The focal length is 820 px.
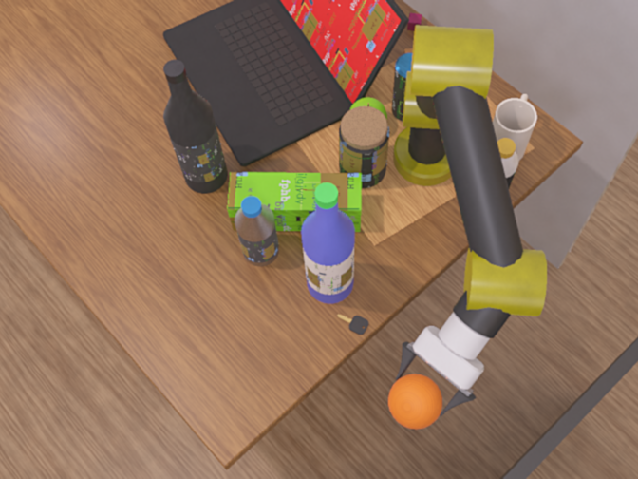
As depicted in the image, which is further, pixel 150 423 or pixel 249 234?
pixel 150 423

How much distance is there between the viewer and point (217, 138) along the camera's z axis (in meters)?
1.326

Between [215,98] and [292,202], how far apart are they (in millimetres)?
298

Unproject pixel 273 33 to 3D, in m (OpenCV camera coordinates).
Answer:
(-0.085, -0.387, 1.550)

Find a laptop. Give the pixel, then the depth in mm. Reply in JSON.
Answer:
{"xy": [284, 65], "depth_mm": 1517}

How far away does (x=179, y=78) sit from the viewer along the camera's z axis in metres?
1.169

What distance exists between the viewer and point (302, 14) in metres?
1.529

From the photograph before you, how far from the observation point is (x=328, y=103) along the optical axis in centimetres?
147.8

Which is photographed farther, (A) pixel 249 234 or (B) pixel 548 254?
(B) pixel 548 254

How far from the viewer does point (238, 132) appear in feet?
4.780

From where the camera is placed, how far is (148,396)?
2.234 meters

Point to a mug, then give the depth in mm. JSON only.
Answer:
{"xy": [516, 121], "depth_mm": 1413}

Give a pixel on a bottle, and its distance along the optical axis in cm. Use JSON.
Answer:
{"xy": [256, 232], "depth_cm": 125.5}

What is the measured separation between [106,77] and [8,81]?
186 millimetres

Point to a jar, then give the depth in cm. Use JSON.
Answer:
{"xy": [364, 144], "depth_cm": 129.0}

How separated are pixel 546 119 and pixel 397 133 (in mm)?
267

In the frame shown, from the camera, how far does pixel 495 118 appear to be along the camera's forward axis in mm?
1356

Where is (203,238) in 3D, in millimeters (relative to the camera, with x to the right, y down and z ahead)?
(-194, -2, 1386)

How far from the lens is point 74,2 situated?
161.7cm

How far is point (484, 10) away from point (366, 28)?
21.94 inches

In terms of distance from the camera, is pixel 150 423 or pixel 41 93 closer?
pixel 41 93
